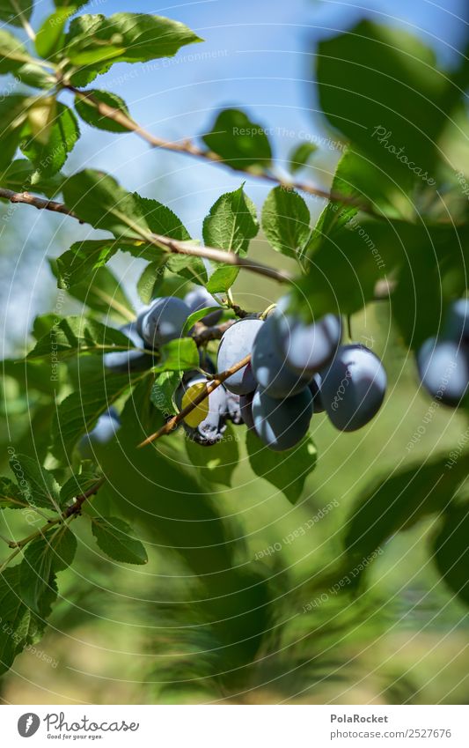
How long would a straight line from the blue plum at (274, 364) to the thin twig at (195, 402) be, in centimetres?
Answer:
~6.3 centimetres
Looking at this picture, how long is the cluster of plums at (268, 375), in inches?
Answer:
~4.5 inches
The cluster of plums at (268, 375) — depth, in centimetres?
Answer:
~39.3 centimetres
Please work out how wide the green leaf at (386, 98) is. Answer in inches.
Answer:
~1.4 inches
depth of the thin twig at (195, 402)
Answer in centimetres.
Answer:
~44.0 centimetres
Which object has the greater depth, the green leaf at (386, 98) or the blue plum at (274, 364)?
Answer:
The blue plum
